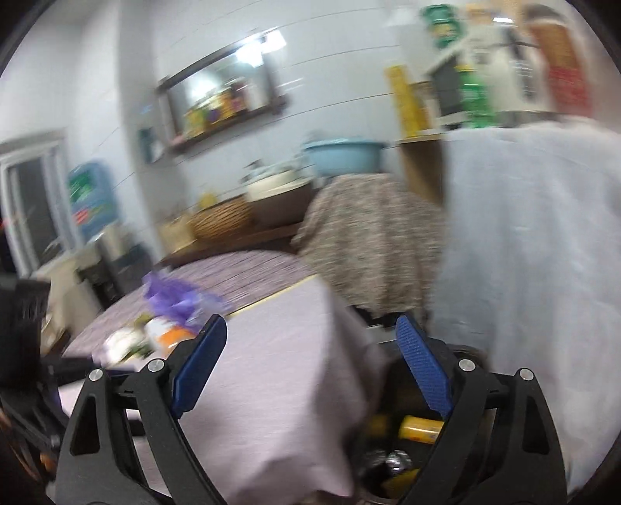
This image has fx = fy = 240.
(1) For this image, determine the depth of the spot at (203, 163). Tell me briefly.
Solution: It's 1.258 metres away.
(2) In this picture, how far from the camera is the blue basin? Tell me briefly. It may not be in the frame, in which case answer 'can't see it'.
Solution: About 0.818 metres.
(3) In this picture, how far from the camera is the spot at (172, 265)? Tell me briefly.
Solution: 1.044 metres, roughly.
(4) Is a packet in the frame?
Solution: Yes
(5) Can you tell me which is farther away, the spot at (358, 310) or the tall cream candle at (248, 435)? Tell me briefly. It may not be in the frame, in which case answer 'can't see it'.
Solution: can't see it
